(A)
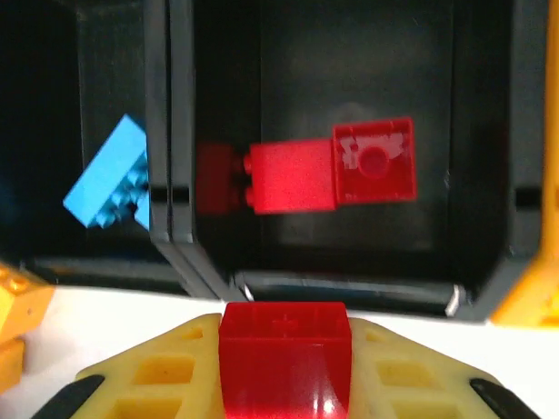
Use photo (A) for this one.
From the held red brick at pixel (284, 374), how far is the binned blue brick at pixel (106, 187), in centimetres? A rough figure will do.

15 centimetres

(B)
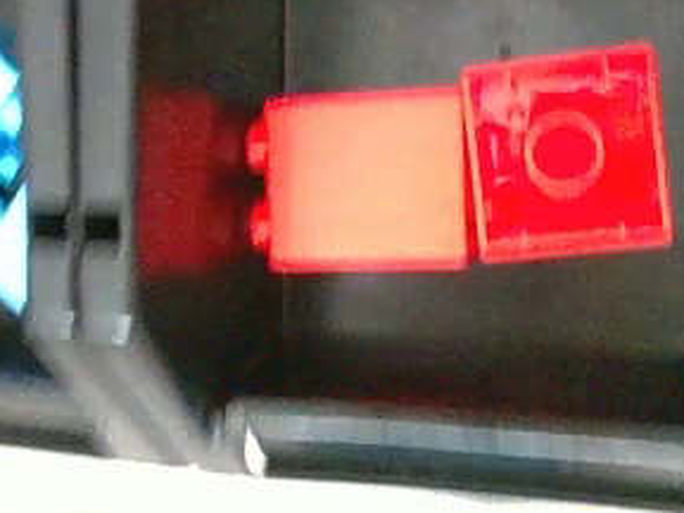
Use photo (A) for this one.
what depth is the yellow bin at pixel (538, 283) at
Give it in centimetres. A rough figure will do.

11 centimetres

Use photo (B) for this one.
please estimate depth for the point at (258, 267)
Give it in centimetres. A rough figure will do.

20 centimetres

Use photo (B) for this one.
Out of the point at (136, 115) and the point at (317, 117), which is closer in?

The point at (136, 115)

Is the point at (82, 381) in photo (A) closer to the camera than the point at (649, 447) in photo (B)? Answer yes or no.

Yes

